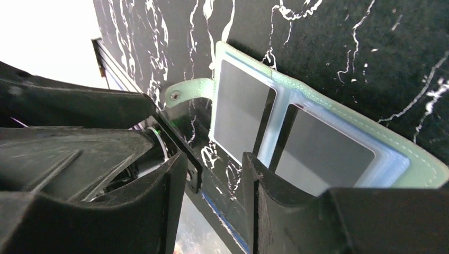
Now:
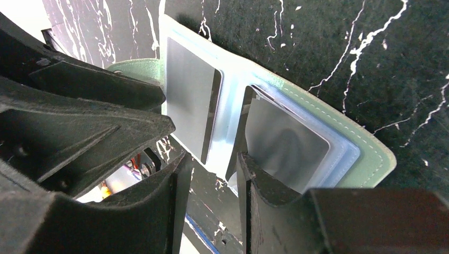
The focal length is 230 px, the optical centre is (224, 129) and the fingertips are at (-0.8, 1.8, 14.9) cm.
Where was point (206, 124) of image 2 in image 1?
[256, 136]
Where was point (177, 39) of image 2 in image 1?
[233, 62]
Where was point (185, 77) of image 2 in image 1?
[238, 96]
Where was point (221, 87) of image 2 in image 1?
[274, 105]
